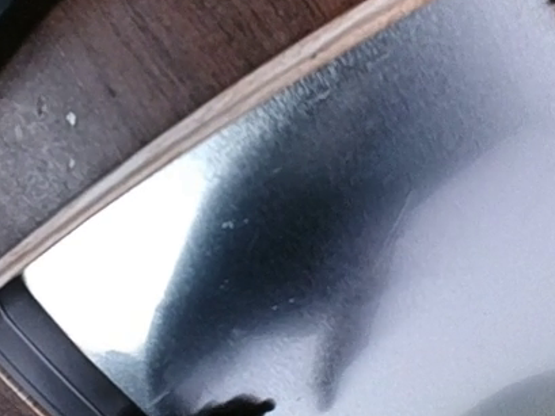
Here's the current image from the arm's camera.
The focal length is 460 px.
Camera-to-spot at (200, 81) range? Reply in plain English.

Depth: 76 mm.

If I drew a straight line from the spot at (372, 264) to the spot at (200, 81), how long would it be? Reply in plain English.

~47 mm

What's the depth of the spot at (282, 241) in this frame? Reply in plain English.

Somewhere near 87 mm.

